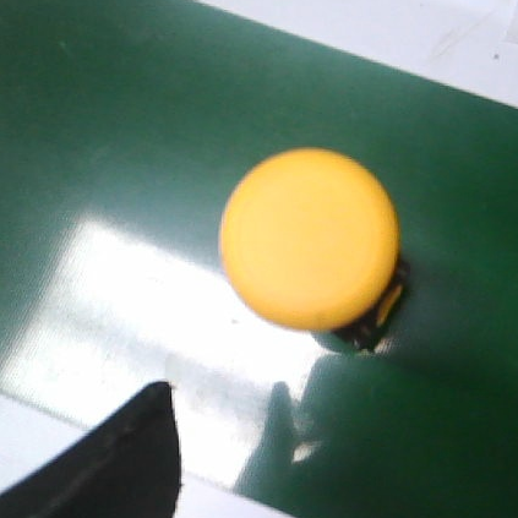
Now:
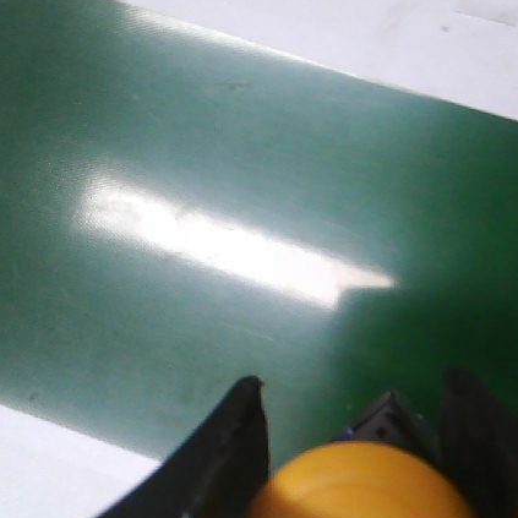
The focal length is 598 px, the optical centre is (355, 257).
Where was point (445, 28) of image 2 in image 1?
[495, 56]
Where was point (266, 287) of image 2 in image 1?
hidden
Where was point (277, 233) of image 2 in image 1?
hidden
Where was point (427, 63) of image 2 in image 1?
[478, 88]
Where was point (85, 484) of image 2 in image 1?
hidden
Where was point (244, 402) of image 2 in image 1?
on the gripper
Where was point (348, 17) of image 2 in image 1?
[400, 42]
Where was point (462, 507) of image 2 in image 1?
on the gripper
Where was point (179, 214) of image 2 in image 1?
hidden
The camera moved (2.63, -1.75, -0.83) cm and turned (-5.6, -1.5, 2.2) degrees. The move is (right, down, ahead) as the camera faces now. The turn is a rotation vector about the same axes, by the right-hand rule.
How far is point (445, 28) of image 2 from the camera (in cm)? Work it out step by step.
In image 1: (495, 56)
Lens distortion: small
With the camera's turn undone = (495, 56) rotated by (5.6, 1.5, -2.2) degrees = (508, -19)
Disparity in x = 508 - 445 = 63 px
Pixels from centre = 508 - 355 = 153 px
Depth = (focal length × move right - pixels from centre × move ahead) / disparity = (598 × 2.63 - 153 × (-0.83)) / 63 = (1572.74 - (-126.99)) / 63 = 1699.73 / 63 = 27.0 cm
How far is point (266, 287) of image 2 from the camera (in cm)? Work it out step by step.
In image 1: hidden, so can't triangulate
Depth by eye ≈ 20.2 cm
